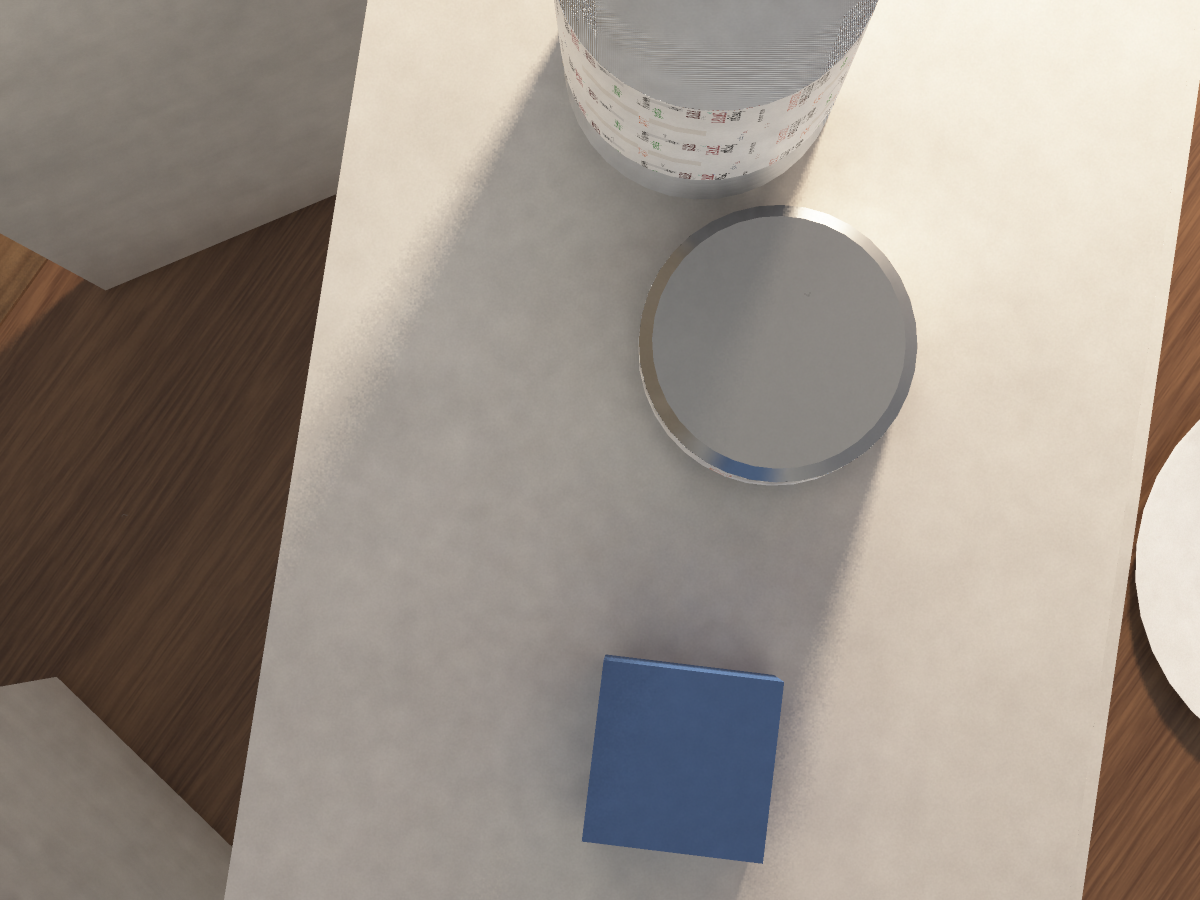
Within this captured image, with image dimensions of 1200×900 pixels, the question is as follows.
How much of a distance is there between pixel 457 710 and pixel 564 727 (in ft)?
0.112

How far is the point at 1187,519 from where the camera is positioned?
1.399 metres

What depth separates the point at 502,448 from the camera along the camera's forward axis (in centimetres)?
80.9

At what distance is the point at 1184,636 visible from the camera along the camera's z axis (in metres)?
1.394

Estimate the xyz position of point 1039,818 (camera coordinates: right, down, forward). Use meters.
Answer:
(0.138, 0.116, 0.801)

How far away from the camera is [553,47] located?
32.10 inches

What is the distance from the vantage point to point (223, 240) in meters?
1.421

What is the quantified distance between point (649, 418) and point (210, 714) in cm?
66.6

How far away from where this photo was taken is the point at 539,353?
81.1 centimetres

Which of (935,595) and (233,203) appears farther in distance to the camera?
(233,203)

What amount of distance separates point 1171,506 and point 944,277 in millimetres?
624

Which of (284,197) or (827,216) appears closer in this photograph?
(827,216)

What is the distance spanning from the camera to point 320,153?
1.302 m

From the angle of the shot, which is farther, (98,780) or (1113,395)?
(98,780)

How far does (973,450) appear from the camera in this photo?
807mm

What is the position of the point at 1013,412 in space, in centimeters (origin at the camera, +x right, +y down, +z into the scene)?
(13.1, -1.2, 80.8)

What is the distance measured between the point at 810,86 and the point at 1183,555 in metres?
0.798
